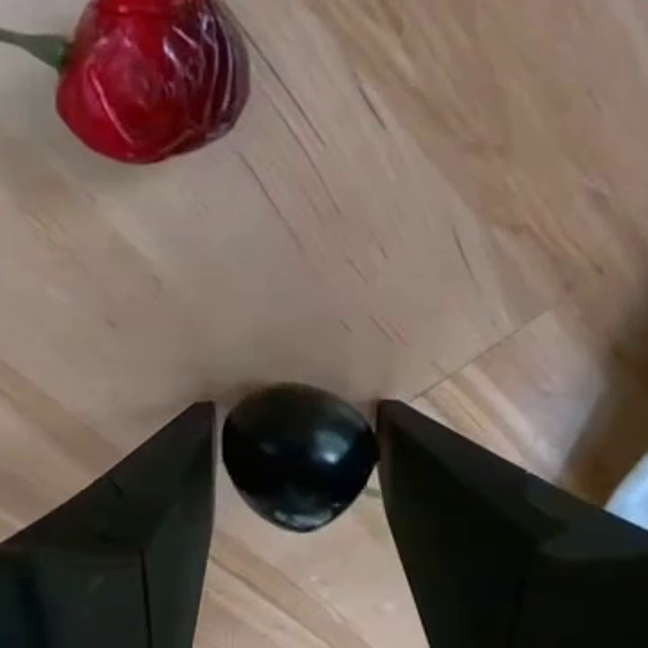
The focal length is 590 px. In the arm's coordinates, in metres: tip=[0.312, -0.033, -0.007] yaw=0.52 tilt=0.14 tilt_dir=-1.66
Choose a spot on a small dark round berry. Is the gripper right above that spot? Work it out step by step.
Small dark round berry: pixel (296, 454)
Going straight down, the gripper lands at: (306, 423)
Error right in the picture ≈ -0.002 m
Error up in the picture ≈ 0.005 m, ignoring height (the point only appears below the landing spot because of the viewpoint)
Picture right, in the arm's axes = (cos(yaw), sin(yaw)) = (cos(0.52), sin(0.52)) = (0.868, 0.497)
Picture up, in the arm's axes = (-sin(yaw), cos(yaw)) = (-0.497, 0.868)
Move = error right × picture right + error up × picture up = -0.002 × (0.868, 0.497) + 0.005 × (-0.497, 0.868) = (-0.004, 0.003) m
Goal = tip + move = (0.312, -0.033) + (-0.004, 0.003) = (0.308, -0.030) m
Distance to move = √((-0.004)² + 0.003²) = 0.005 m
Lined up (within 0.02 m)? 0.005 < 0.02, so yes
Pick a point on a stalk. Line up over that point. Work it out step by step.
Stalk: pixel (42, 47)
Going straight down, the gripper lands at: (306, 423)
Error right in the picture ≈ -0.040 m
Error up in the picture ≈ 0.063 m
Picture right, in the arm's axes = (cos(yaw), sin(yaw)) = (cos(0.52), sin(0.52)) = (0.868, 0.497)
Picture up, in the arm's axes = (-sin(yaw), cos(yaw)) = (-0.497, 0.868)
Move = error right × picture right + error up × picture up = -0.040 × (0.868, 0.497) + 0.063 × (-0.497, 0.868) = (-0.066, 0.035) m
Goal = tip + move = (0.312, -0.033) + (-0.066, 0.035) = (0.246, 0.002) m
Distance to move = √((-0.066)² + 0.035²) = 0.075 m
Already lined up (within 0.02 m)? 0.075 ≥ 0.02, so no
